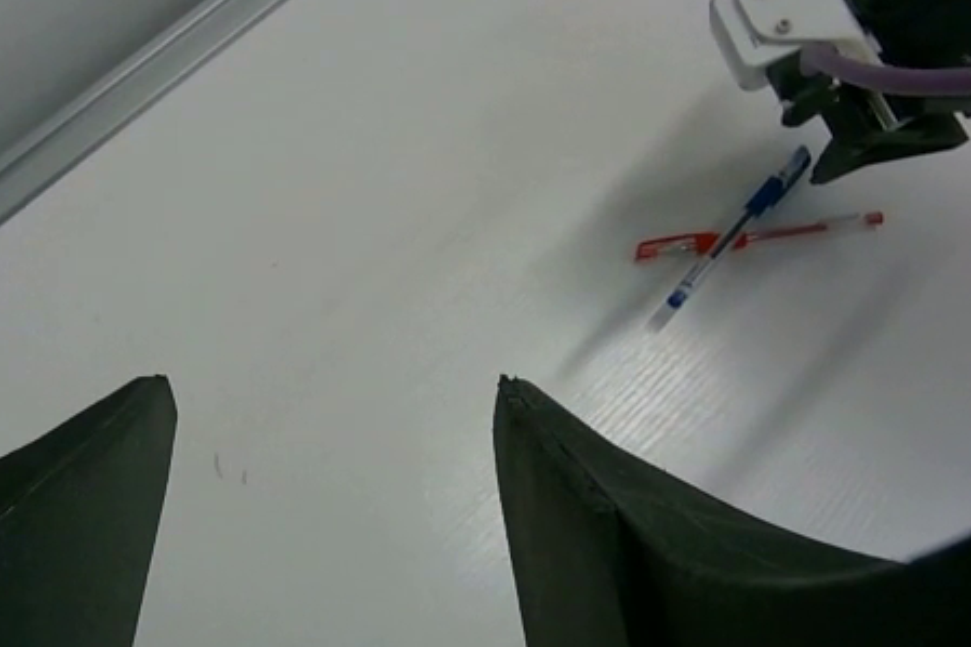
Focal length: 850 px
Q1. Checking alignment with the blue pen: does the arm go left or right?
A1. right

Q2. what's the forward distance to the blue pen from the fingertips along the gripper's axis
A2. 28.8 centimetres forward.

